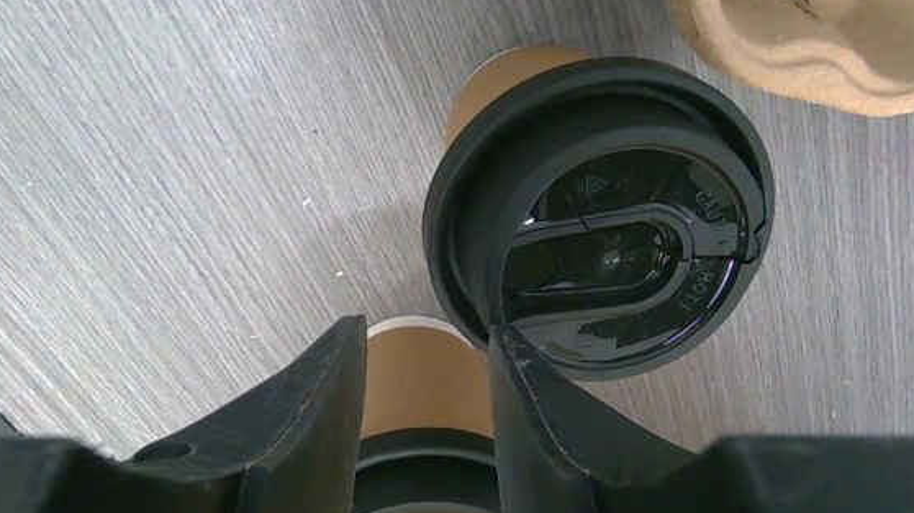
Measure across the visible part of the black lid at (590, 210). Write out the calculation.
True size: about 8.1 cm
Opposite edges: (444, 159), (754, 269)
Size in the image = sqrt((754 - 444)^2 + (269 - 159)^2) = 329 px
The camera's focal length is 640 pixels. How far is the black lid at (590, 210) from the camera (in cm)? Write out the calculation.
Depth = focal length * true size / size in the image = 640 * 8.1 / 329 = 15.8 cm
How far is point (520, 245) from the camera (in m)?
0.15
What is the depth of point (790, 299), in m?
0.29
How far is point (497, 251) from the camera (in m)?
0.14
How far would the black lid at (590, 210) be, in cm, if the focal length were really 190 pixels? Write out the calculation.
Depth = focal length * true size / size in the image = 190 * 8.1 / 329 = 4.7 cm
